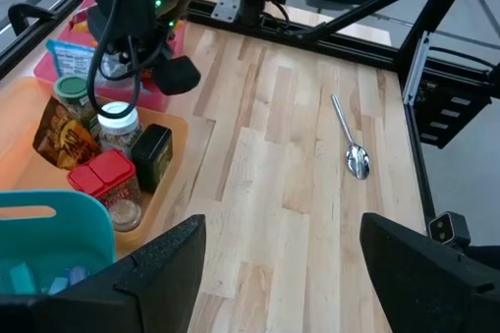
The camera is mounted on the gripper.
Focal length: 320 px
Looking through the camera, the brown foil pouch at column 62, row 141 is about 38 centimeters away.
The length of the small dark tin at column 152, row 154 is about 8 centimeters.
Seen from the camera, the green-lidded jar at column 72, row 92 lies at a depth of 39 centimeters.
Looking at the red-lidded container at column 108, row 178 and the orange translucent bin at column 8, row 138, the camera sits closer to the red-lidded container.
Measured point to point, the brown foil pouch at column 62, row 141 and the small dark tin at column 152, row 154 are 11 centimeters apart.
